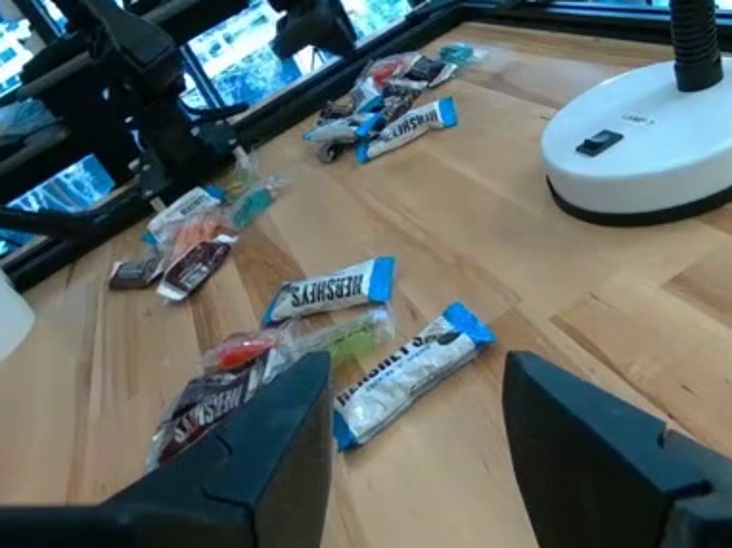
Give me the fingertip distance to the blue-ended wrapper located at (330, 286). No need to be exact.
Estimated at 28 cm.
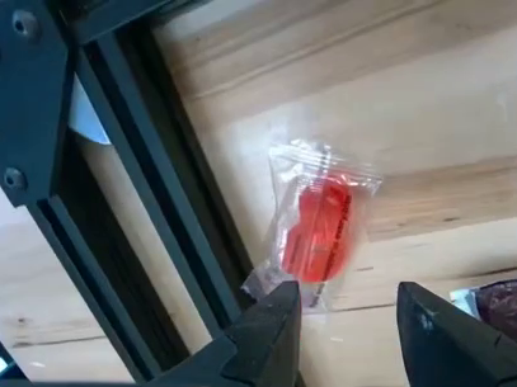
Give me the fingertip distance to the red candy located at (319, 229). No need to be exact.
Estimated at 4 cm.
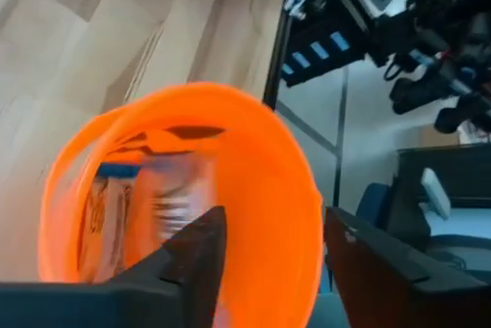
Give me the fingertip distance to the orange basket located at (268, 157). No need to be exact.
Estimated at 10 cm.
